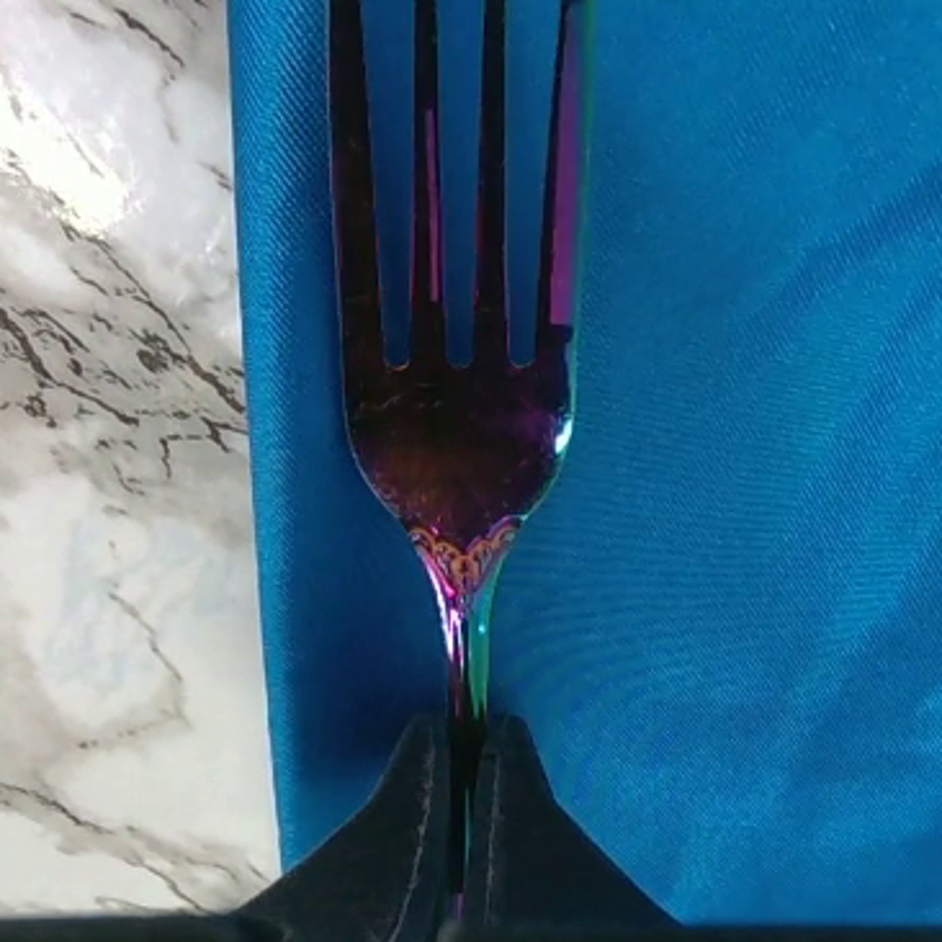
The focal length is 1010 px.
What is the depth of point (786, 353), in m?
0.123
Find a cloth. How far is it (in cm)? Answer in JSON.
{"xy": [917, 598], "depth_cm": 14.1}
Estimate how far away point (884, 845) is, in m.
0.164
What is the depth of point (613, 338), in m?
0.122
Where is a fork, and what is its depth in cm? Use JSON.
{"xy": [454, 443], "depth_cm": 11.5}
